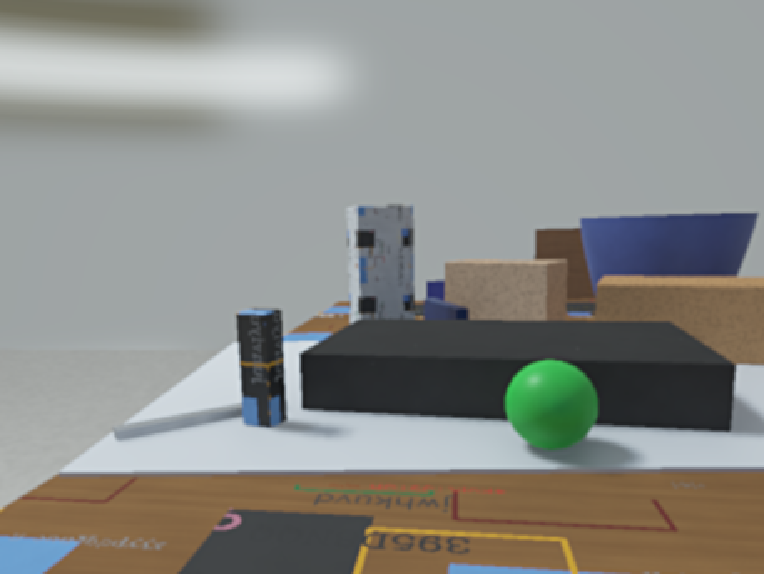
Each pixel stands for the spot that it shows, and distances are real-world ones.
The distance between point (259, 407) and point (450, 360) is 10.2 cm.
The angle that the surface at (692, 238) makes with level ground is 78 degrees.
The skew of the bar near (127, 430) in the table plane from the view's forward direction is 56 degrees.
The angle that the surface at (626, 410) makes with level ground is 90 degrees.
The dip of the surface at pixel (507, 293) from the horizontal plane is 90 degrees.
